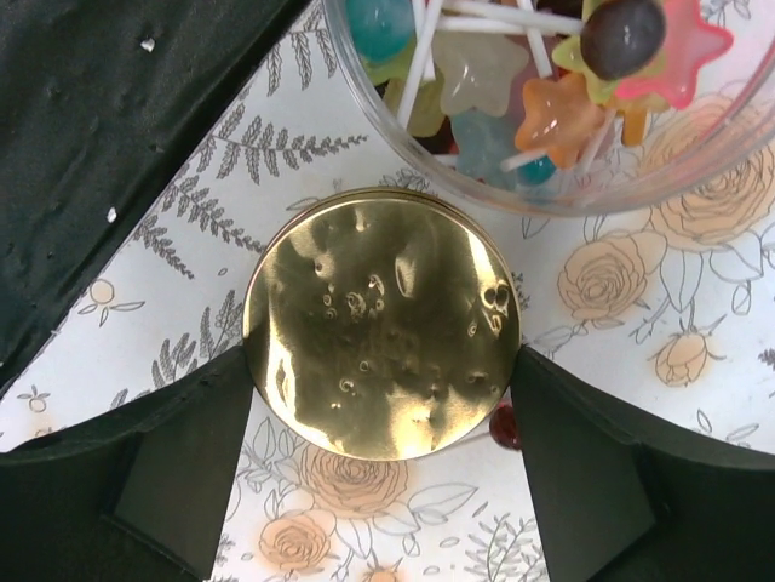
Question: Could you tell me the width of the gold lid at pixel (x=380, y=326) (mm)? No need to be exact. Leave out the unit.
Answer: 78

